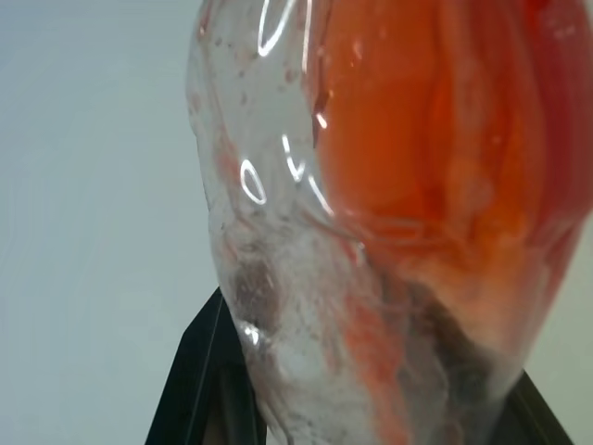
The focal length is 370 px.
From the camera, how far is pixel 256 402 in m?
0.070
